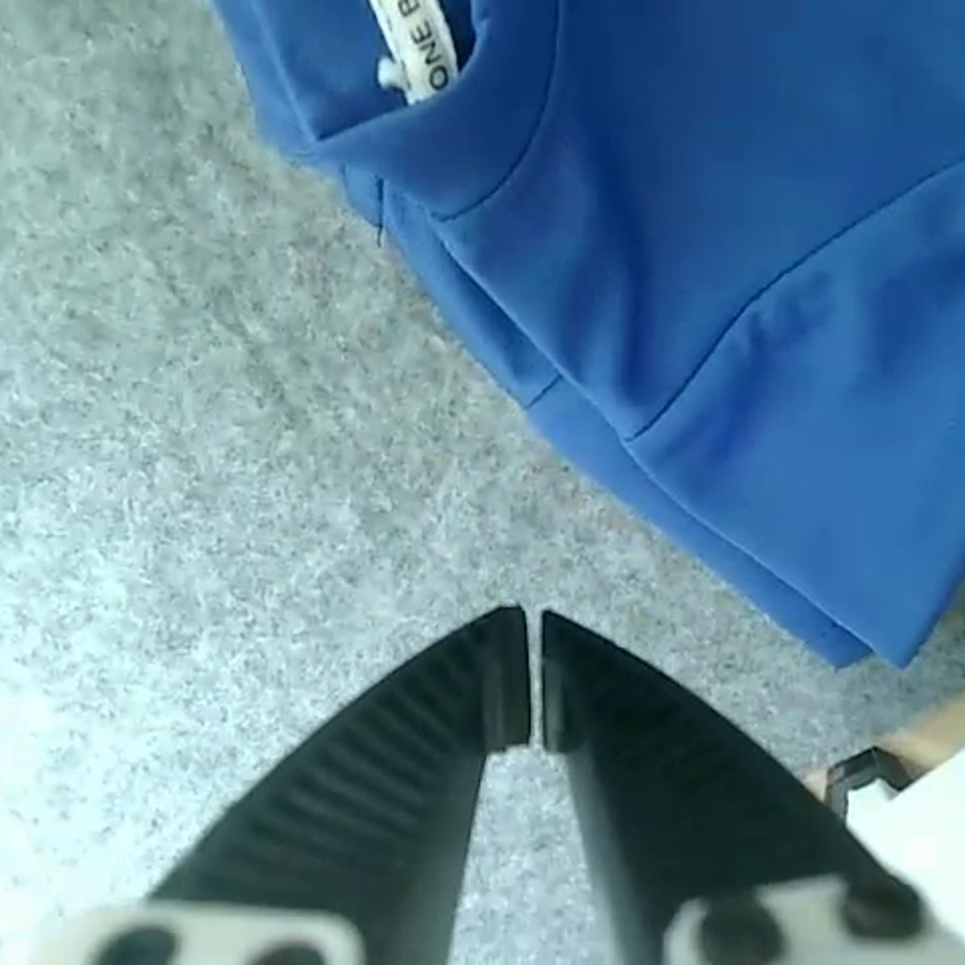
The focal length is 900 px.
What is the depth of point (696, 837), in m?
0.09
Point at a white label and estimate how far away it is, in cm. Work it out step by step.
Position in the image: (411, 39)
Edges: (390, 52), (453, 45)
Size in pixels = √((453 - 390)² + (52 - 45)²) = 63 px
Actual size ≈ 1.0 cm
Distance from the camera = focal length × actual size / size in pixels = 900 × 1.0 / 63 = 14.3 cm
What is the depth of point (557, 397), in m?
0.20
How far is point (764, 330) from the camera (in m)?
0.19
